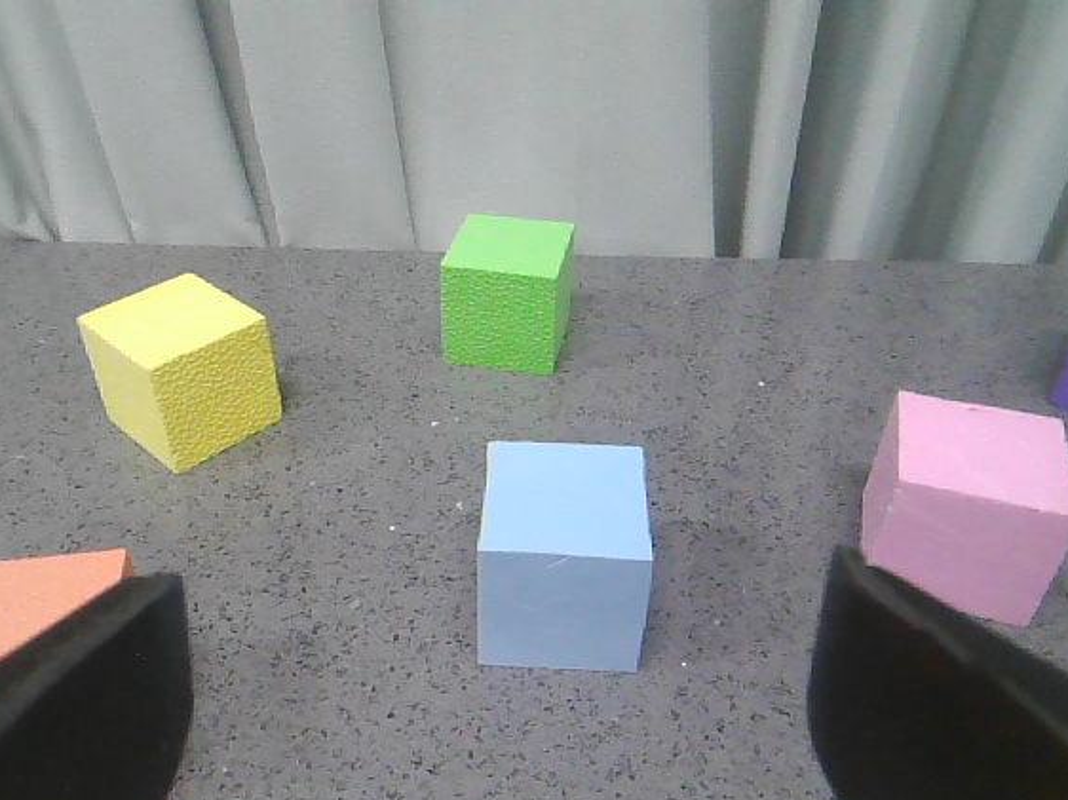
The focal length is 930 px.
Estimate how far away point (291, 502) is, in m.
0.419
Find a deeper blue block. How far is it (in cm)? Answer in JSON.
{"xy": [565, 555], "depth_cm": 31.2}
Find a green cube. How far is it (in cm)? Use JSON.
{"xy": [508, 289], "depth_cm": 47.1}
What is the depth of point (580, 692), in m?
0.340
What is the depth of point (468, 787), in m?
0.311
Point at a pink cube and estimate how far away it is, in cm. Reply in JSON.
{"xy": [973, 504], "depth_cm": 33.9}
